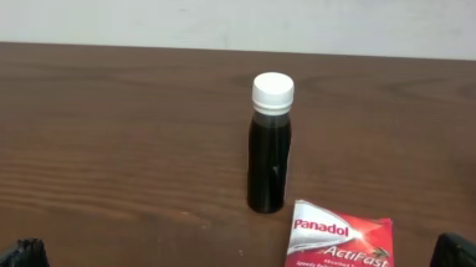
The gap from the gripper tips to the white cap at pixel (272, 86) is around 20.2 cm.
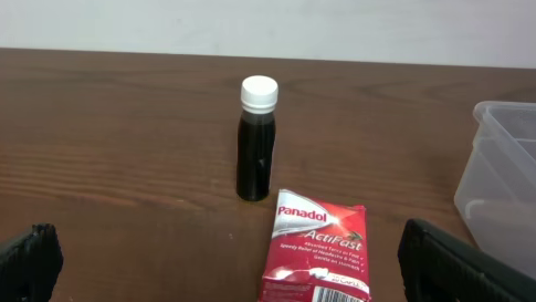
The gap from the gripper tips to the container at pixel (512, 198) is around 26.2 cm.
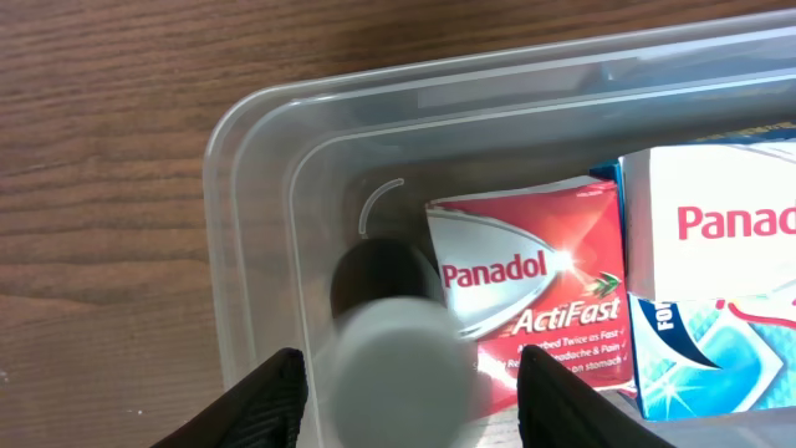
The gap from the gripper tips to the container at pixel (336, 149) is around 12.0 cm.
